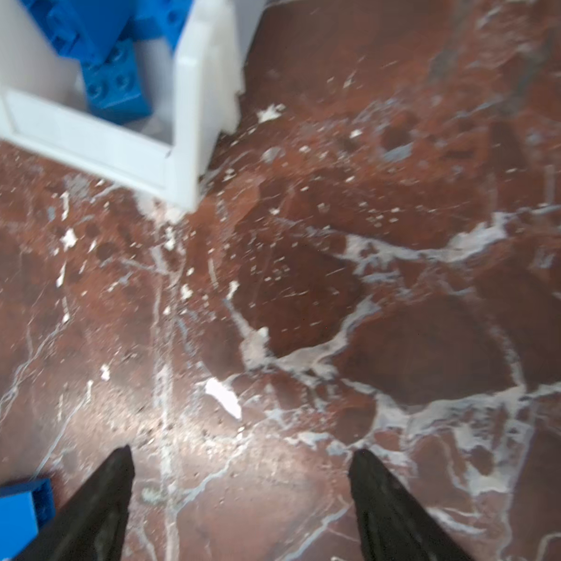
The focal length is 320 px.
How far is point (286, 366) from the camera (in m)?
0.18
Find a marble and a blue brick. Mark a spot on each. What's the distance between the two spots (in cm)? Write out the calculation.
Marble: pixel (424, 273), depth ≈ 17.4 cm
Blue brick: pixel (119, 104), depth ≈ 17.8 cm
Offset across the image ≈ 19.3 cm
Depth offset = 17.8 − 17.4 = 0.4 cm
Distance = √(offset across the image² + depth offset²) = √(19.3² + 0.4²) = 19.3 cm
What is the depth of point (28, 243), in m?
0.20
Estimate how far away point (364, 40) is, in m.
0.18
